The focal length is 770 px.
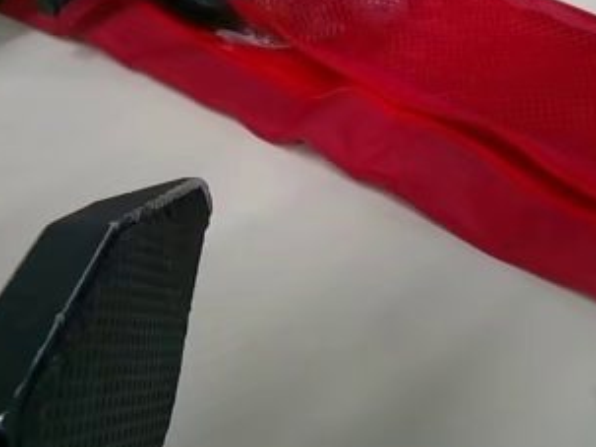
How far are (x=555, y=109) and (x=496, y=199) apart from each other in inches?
2.49

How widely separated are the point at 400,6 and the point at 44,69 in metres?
0.181

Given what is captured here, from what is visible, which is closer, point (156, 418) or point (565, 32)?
point (156, 418)

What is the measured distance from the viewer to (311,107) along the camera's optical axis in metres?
0.342

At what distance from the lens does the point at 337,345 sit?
25.6 cm

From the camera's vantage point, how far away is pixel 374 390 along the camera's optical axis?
24.2 centimetres

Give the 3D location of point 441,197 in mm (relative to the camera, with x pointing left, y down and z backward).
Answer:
(-56, -10, -296)

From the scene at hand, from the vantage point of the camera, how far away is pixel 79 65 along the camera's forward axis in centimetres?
39.3

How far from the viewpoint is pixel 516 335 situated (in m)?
0.254

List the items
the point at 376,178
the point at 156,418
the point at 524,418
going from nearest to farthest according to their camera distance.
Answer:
the point at 156,418 < the point at 524,418 < the point at 376,178

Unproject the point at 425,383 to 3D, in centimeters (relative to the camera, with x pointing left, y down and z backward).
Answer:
(-4.1, 5.0, -24.3)

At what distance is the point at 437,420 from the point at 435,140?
0.123 metres

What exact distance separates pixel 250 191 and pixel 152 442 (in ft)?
0.770

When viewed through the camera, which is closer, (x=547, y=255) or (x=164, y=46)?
(x=547, y=255)

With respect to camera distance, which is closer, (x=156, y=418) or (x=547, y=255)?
(x=156, y=418)

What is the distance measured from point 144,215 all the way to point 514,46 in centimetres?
31.0

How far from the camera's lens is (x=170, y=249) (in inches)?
3.59

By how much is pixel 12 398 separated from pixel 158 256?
0.027 m

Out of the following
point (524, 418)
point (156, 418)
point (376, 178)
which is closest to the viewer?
point (156, 418)

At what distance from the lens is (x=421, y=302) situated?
0.267m

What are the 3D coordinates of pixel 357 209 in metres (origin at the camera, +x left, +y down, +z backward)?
(-0.024, -0.006, -0.304)

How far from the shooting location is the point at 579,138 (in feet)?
1.026

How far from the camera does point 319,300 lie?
0.271 m
